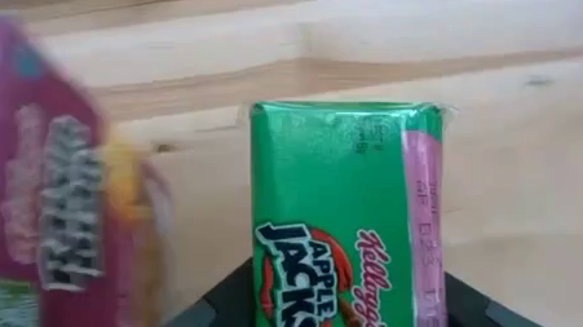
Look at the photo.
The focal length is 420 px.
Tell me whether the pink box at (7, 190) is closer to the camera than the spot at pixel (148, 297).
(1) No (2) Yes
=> 2
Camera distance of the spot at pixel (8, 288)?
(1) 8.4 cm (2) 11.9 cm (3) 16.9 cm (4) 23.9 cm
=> 1
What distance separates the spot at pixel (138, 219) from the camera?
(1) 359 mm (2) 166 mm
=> 2
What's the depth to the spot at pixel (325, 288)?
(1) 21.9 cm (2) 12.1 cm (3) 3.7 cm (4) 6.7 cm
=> 4
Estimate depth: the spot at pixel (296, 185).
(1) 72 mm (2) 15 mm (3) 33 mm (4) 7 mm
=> 1
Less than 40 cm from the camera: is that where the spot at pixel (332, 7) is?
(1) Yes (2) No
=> 1
